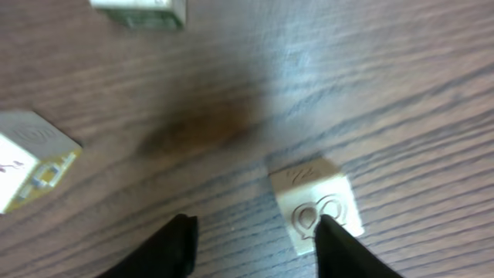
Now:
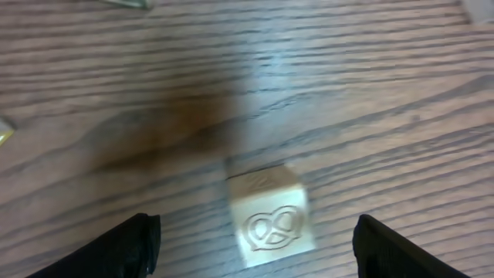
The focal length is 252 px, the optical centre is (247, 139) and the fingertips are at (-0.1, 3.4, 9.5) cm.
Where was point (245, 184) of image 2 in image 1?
[287, 178]
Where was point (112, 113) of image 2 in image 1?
[159, 125]
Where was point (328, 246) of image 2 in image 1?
[374, 233]
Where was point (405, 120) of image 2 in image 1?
[446, 98]
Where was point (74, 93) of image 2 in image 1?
[127, 110]
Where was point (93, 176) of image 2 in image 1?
[148, 182]
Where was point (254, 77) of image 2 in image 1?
[284, 76]
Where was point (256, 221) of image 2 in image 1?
[302, 211]
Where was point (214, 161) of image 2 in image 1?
[255, 159]
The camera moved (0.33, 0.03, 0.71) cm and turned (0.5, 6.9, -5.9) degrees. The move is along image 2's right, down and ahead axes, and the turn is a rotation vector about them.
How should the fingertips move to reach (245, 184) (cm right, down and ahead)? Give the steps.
Same point in image 1: (287, 178)
Lens distortion: small
Without the rotation = (287, 178) rotated by (-0.5, -6.9, 5.9) degrees = (252, 182)
Disparity in x = 252 - 245 = 7 px, too small to triangulate
Estimated depth ≈ 11.5 cm
Right of the camera = (x - centre x) * depth / focal length = (245 - 247) * 11.5 / 252 = -0.1 cm
Down from the camera = (y - centre y) * depth / focal length = (184 - 139) * 11.5 / 252 = 2.1 cm
Offset = (right, down, depth) - fingertips = (-0.1, 2.1, 11.5) - (-0.1, 3.4, 9.5) = (0.0, -1.3, 2.0) cm
Between the fingers? no
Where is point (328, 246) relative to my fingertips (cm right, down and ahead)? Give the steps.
Same point in image 1: (374, 233)
Lens distortion: small
Without the rotation = (374, 233) rotated by (-0.5, -6.9, 5.9) degrees = (329, 241)
Disparity in y = 241 - 246 = -5 px, too small to triangulate
Estimated depth ≈ 13.8 cm
Right of the camera = (x - centre x) * depth / focal length = (328 - 247) * 13.8 / 252 = 4.4 cm
Down from the camera = (y - centre y) * depth / focal length = (246 - 139) * 13.8 / 252 = 5.9 cm
Offset = (right, down, depth) - fingertips = (4.4, 5.9, 13.8) - (-0.1, 3.4, 9.5) = (4.5, 2.5, 4.3) cm
Between the fingers? no
